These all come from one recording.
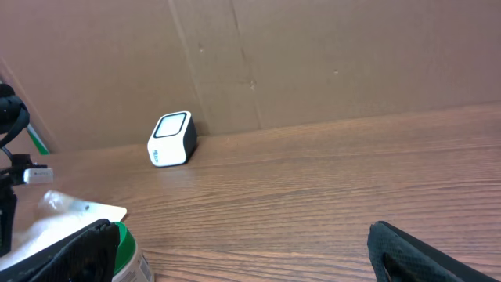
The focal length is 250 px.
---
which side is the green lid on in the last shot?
Left.
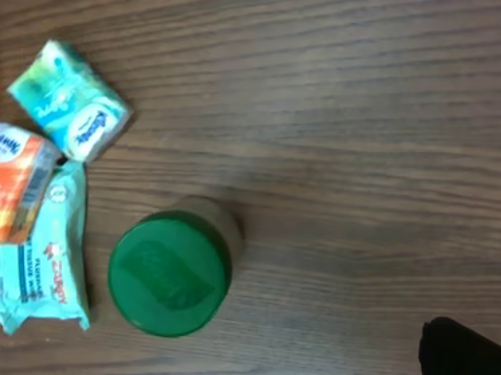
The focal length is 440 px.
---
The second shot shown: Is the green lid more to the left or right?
Left.
